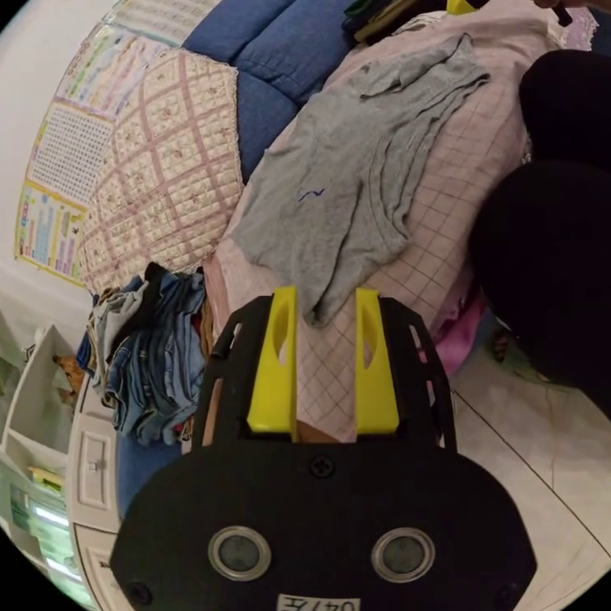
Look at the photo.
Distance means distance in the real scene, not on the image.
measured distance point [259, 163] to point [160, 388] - 1131 mm.
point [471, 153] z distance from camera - 233 mm.
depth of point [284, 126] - 1021 mm.
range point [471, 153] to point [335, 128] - 484 mm.
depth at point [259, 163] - 1067 mm.
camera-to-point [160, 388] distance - 744 mm.
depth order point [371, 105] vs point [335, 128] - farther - Point [335, 128].
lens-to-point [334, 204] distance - 431 mm.
